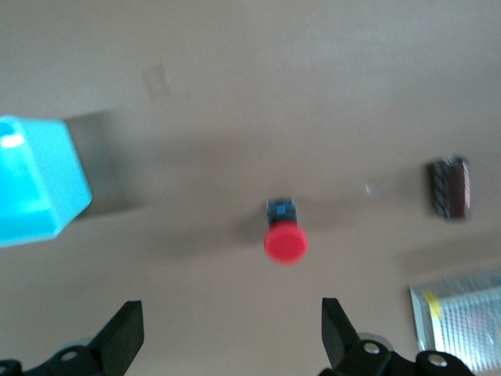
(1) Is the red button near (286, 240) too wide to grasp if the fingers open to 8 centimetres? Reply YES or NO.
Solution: NO.
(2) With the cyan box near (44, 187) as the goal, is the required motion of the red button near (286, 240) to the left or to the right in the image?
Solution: left
